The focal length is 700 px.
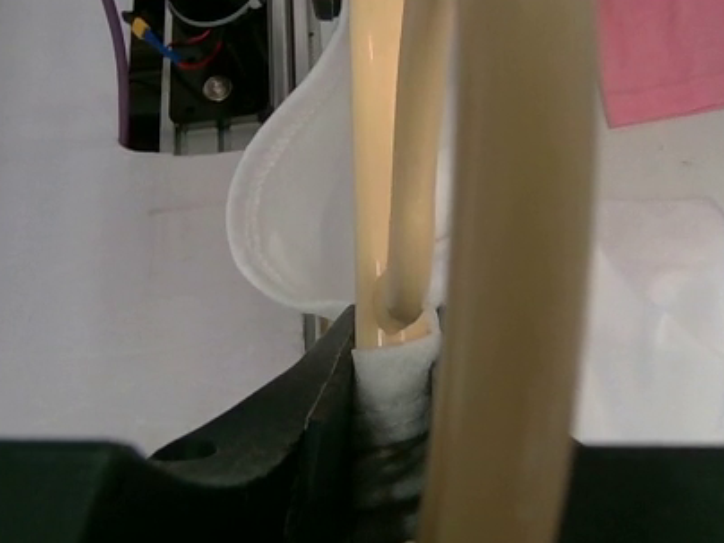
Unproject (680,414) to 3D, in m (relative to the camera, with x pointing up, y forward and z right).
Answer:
(-0.081, 0.379, 0.178)

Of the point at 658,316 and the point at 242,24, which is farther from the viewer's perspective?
the point at 242,24

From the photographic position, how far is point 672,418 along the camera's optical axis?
37.9cm

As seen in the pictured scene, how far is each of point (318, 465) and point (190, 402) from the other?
0.370 metres

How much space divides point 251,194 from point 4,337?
0.326m

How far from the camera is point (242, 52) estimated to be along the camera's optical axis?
486 mm

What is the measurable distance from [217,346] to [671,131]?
1.034 ft

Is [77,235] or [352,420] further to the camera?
[77,235]

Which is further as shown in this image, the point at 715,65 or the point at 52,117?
the point at 52,117

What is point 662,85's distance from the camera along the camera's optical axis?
43.8 centimetres

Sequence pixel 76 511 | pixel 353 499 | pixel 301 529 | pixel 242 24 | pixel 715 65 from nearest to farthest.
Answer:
1. pixel 76 511
2. pixel 301 529
3. pixel 353 499
4. pixel 715 65
5. pixel 242 24

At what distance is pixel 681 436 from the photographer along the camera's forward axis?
1.233 ft

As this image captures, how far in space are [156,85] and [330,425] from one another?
459 millimetres

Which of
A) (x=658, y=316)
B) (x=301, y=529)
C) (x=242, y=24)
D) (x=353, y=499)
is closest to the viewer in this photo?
(x=301, y=529)

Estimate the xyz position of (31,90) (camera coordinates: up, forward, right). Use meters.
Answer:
(0.130, 0.520, -0.236)

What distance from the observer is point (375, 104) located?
122 millimetres

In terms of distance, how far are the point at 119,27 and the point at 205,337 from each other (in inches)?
9.35

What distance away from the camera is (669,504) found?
0.032 meters

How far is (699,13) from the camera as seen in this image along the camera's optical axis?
17.61 inches

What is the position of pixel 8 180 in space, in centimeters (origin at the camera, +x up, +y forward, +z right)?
(6.3, 50.0, -24.0)

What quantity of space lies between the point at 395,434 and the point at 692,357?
347 millimetres

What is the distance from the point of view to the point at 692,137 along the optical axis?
428 mm

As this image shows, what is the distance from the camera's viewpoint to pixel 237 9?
48.1cm
